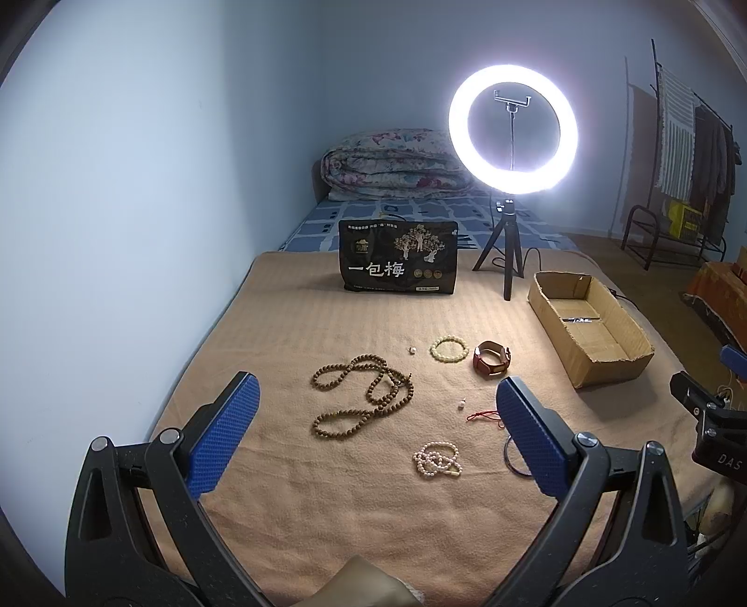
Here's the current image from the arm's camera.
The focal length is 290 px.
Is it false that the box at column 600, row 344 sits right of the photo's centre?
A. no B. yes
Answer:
A
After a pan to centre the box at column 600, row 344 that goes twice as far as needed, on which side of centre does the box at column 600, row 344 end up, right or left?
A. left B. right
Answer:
A
